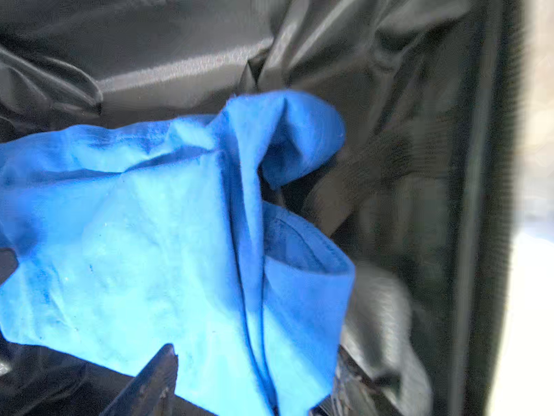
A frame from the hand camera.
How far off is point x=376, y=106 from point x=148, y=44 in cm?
16.5
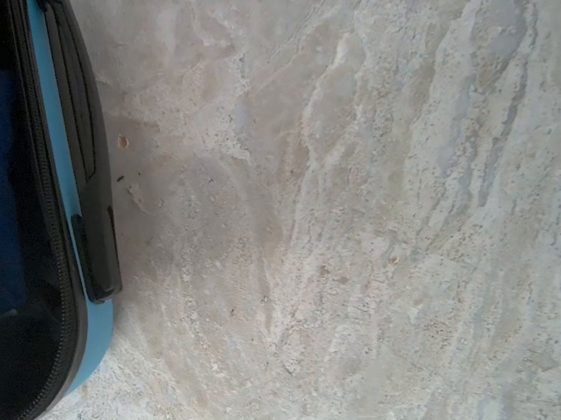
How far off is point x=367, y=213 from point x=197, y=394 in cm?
15.9
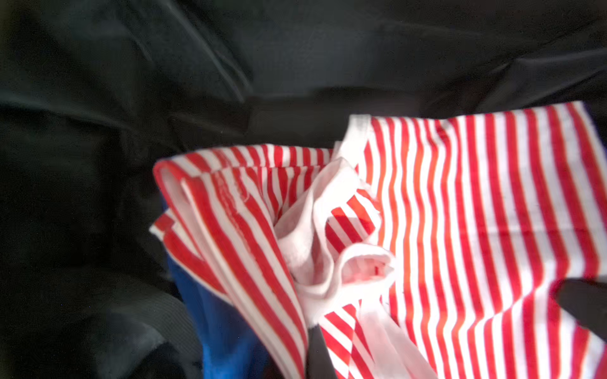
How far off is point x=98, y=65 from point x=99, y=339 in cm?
10.6
